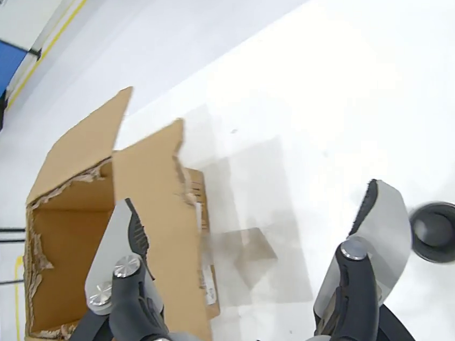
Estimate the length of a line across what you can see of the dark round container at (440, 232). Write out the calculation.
Physical size: about 5.0 cm
Edges: (440, 202), (446, 263)
Apparent size = sqrt((446 - 440)^2 + (263 - 202)^2) = 61 px
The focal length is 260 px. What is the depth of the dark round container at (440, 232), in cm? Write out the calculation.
Depth = focal length * physical size / apparent size = 260 * 5.0 / 61 = 21.3 cm
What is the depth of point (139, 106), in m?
1.725
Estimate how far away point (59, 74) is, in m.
2.530
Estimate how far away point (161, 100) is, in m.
0.537
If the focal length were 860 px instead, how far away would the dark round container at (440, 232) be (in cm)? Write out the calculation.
Depth = focal length * physical size / apparent size = 860 * 5.0 / 61 = 70.5 cm
